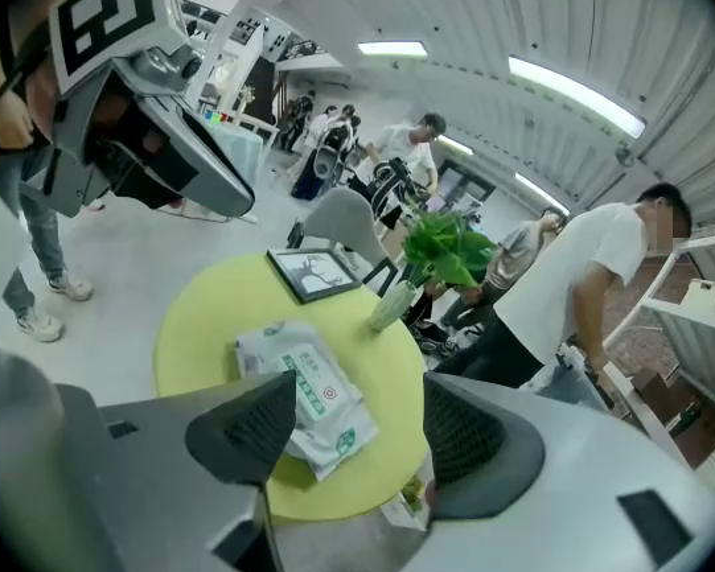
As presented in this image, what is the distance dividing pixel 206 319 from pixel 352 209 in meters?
0.916

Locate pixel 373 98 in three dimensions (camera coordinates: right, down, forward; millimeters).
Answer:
(356, -4443, 3586)

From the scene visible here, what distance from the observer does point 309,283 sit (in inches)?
17.27

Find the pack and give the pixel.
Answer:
(307, 387)

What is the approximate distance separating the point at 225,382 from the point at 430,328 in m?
1.756

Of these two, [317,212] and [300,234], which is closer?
[300,234]

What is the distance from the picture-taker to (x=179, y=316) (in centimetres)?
22.7

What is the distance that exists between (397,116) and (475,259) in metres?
5.266

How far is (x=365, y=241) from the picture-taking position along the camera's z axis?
1083mm

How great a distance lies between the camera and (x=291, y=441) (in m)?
0.180

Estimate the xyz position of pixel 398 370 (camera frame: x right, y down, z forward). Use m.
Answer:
(0.085, 0.179, 0.397)

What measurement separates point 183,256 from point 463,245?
1.603 m

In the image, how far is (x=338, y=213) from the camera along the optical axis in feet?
3.306

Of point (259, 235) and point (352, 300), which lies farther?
point (259, 235)

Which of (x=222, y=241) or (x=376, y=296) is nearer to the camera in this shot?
(x=376, y=296)

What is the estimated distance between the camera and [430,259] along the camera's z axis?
0.311 meters

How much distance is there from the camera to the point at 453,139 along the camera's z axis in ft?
12.764

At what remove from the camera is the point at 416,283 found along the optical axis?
37.9 centimetres
